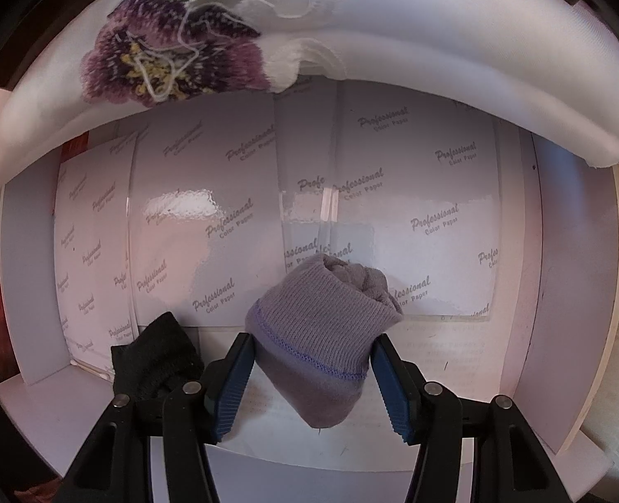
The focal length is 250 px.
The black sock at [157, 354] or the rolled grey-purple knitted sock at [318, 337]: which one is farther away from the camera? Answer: the black sock
